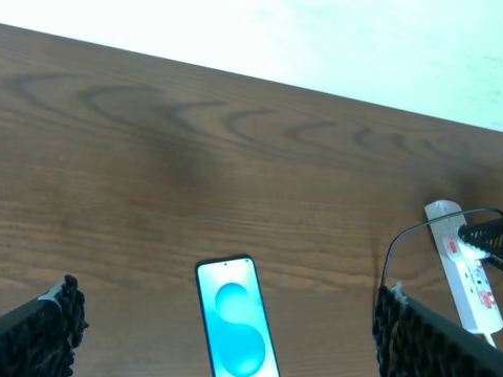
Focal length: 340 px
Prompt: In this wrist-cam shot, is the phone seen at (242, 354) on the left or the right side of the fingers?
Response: Pretty sure it's right.

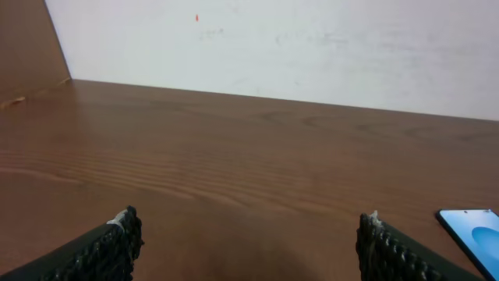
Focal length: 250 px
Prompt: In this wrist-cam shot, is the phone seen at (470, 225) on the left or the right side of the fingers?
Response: Pretty sure it's right.

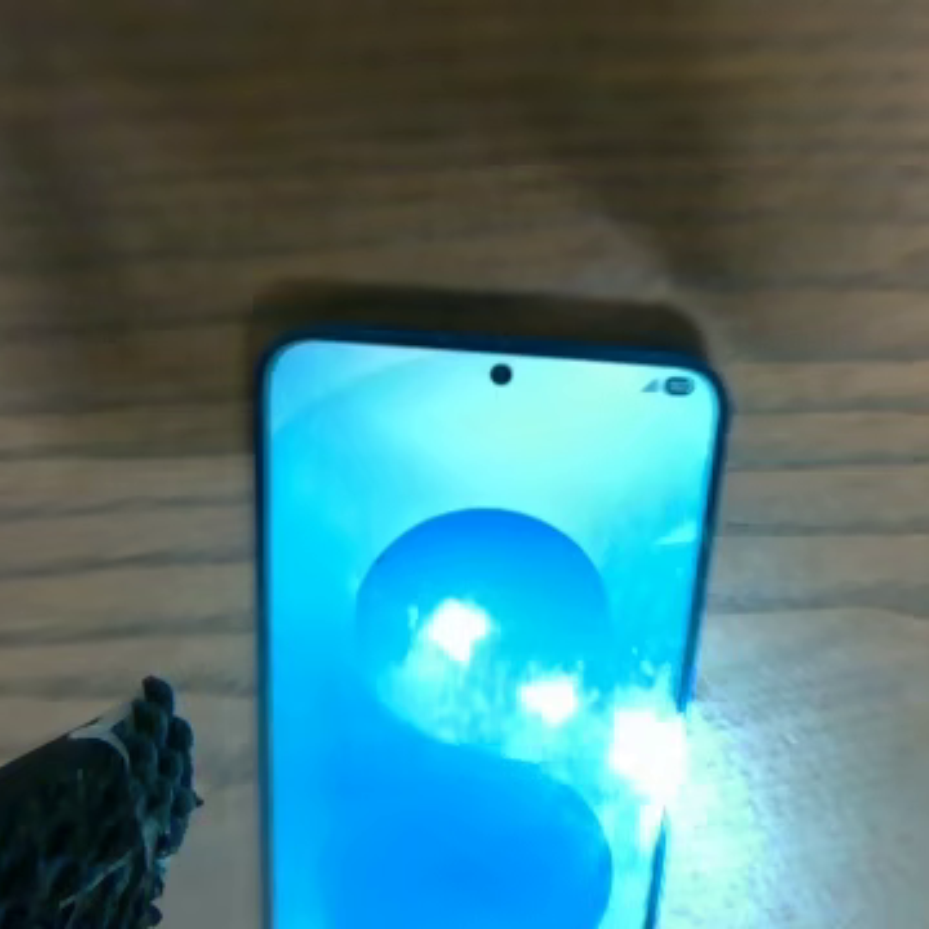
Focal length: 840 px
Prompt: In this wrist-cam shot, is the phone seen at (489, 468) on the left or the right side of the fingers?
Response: Pretty sure it's left.

